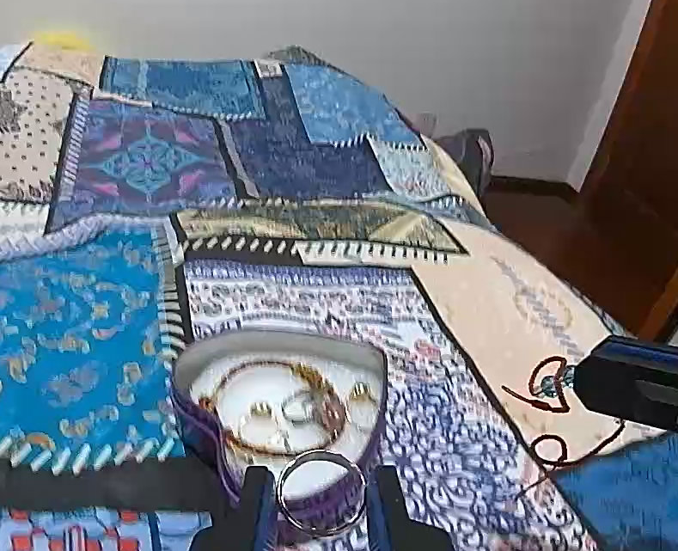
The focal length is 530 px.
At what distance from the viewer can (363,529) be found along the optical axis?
0.674 feet

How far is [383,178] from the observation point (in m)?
0.710

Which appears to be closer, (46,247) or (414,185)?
(46,247)

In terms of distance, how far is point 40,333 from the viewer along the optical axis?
10.56 inches

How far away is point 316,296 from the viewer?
34.7cm

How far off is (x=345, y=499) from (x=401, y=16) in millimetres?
1639

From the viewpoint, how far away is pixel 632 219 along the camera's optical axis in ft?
6.133

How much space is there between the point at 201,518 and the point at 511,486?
0.150 meters

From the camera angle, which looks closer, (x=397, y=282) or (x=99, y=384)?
(x=99, y=384)

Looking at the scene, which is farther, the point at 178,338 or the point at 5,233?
the point at 5,233

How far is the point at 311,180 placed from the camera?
2.136 ft

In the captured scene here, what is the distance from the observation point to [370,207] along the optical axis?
1.717ft

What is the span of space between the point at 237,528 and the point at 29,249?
1.362 ft

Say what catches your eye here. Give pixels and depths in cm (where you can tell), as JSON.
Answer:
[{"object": "patchwork bedspread", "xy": [23, 357], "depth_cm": 24.7}, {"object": "purple heart-shaped jewelry box", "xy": [290, 400], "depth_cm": 23.4}, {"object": "cord", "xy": [552, 400]}, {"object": "silver bangle", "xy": [321, 492]}]

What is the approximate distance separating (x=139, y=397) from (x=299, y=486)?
0.103 m

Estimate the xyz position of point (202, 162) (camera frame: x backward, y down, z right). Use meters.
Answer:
(-0.584, -0.132, -0.155)

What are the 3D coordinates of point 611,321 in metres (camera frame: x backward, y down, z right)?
(-0.428, 0.035, 0.244)

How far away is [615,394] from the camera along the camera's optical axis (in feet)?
0.439
